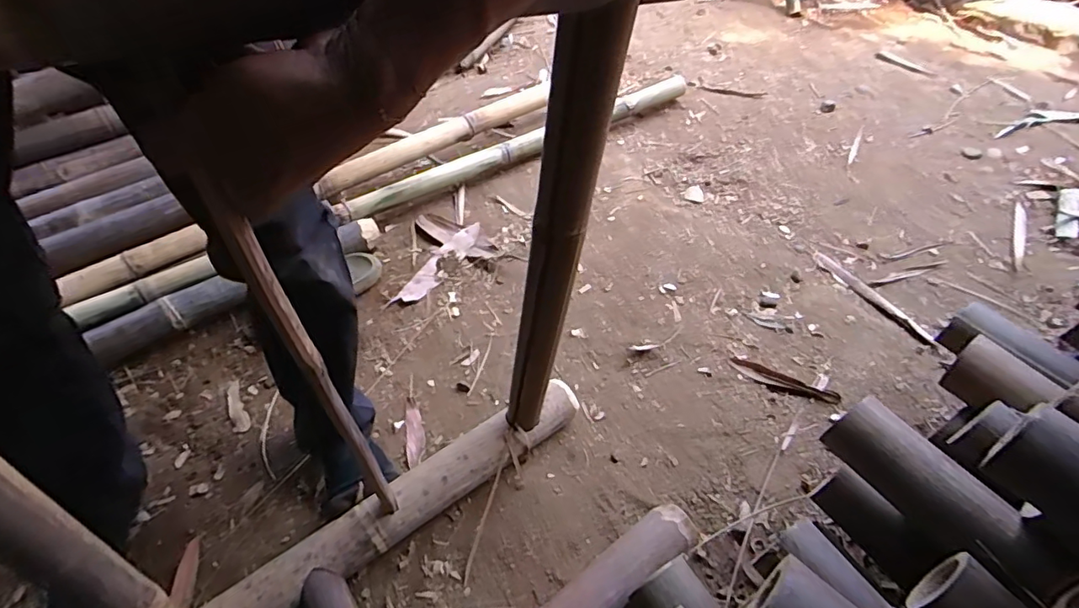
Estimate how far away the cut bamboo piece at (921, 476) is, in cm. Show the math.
Endpoints: (841, 417), (1009, 551)
Real size ≈ 22.3 cm
Size in the image = √((1009 - 841)² + (551 - 417)²) = 215 px
Focal length ≈ 530 px
Depth = focal length · real size / size in the image = 530 · 22.3 / 215 = 55.0 cm
